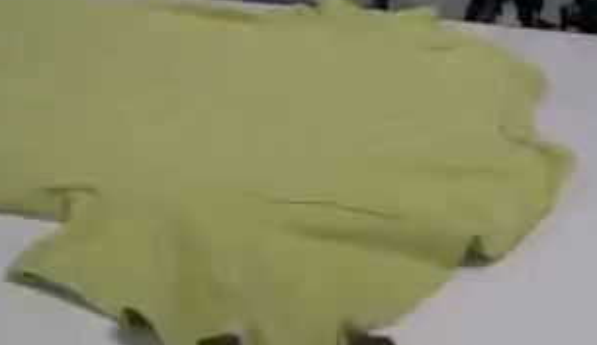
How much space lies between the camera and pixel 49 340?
27.0 cm

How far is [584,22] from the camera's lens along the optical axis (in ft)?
4.01

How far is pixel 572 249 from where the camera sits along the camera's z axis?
0.34 meters

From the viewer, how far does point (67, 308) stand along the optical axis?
289 millimetres

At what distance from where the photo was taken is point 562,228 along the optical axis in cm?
35.9

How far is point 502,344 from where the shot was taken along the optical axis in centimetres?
27.4

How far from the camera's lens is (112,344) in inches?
10.65

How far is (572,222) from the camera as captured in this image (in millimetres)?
366

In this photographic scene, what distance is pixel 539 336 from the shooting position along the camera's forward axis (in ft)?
0.92
